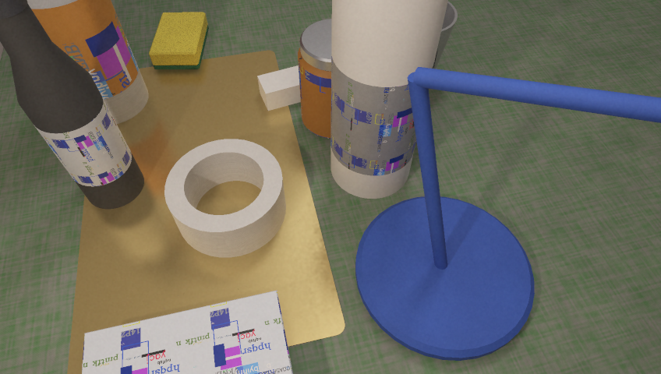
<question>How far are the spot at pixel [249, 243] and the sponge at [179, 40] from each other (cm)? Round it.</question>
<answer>32</answer>
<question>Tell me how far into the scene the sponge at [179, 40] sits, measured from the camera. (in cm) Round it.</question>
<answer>61</answer>
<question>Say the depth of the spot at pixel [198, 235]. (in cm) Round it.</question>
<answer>42</answer>
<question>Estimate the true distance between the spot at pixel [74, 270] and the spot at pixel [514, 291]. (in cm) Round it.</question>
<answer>41</answer>
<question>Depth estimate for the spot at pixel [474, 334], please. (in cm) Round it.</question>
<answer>39</answer>
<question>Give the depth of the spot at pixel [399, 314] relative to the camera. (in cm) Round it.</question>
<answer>40</answer>
